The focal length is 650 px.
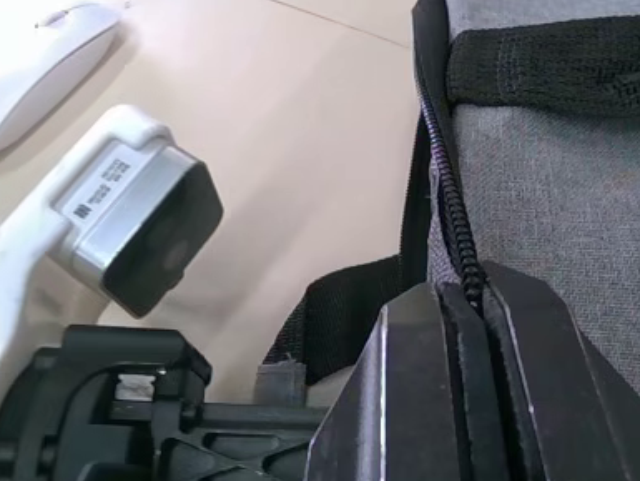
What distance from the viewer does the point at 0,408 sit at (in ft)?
0.47

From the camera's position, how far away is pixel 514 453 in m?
0.06

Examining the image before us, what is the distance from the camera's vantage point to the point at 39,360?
15.3cm

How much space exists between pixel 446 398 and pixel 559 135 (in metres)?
0.08

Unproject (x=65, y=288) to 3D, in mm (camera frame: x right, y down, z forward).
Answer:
(-63, 12, 168)

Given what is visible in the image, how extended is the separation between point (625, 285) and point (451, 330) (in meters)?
0.05

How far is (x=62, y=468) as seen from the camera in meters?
0.12

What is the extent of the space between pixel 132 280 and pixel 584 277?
110 mm

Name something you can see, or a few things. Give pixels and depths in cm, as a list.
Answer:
- black strap handle [567, 62]: 12.7 cm

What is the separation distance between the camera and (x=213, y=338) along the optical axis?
0.24 meters

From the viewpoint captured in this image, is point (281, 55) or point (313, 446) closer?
point (313, 446)

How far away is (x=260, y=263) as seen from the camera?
9.89 inches

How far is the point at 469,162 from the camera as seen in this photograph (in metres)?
0.12

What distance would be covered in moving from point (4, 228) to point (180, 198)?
4.1 cm

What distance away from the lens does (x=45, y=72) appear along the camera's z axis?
0.33 metres

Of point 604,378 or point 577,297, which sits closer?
point 604,378

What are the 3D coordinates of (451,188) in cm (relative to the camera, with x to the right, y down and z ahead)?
(2.2, -0.9, 10.8)
